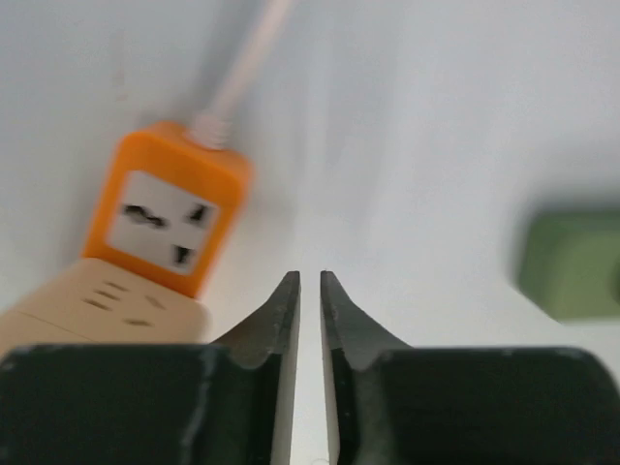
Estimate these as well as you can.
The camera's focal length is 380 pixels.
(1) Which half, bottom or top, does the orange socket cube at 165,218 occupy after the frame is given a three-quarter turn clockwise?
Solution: bottom
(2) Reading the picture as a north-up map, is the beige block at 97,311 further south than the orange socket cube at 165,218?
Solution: yes
